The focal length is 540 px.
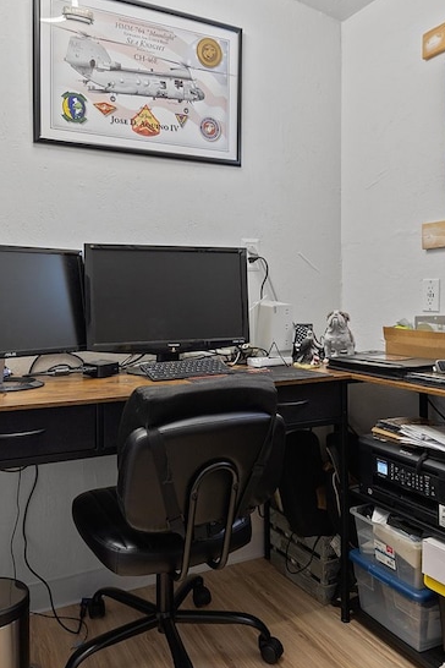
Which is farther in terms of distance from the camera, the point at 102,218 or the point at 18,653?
the point at 102,218

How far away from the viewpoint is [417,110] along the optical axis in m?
2.28

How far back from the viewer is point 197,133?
89.2 inches

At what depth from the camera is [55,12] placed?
1937 mm

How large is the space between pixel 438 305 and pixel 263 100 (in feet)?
3.94

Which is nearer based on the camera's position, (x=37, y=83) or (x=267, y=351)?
(x=37, y=83)

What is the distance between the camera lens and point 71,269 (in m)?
1.85

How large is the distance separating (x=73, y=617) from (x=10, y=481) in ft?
1.83

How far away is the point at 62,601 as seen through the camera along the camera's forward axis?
2.12 metres

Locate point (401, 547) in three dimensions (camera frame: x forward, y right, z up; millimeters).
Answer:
(1825, 576, -684)

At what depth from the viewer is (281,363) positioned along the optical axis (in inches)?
83.7

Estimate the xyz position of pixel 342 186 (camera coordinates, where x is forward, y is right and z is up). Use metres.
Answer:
(2.69, 0.60, 0.75)

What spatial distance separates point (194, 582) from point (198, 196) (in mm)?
1563

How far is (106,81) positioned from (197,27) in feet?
1.65

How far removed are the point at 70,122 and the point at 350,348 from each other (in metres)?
1.43

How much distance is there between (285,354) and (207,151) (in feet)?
3.10

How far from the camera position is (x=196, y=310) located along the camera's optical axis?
2091mm

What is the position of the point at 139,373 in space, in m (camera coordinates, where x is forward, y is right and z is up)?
(1.87, -0.29, -0.13)

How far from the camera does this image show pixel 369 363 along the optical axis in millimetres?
1871

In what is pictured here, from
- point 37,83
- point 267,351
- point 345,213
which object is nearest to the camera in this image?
point 37,83

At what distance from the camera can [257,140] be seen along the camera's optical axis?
244cm

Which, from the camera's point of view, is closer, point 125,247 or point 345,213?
point 125,247

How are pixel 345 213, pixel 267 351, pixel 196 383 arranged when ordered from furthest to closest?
pixel 345 213, pixel 267 351, pixel 196 383
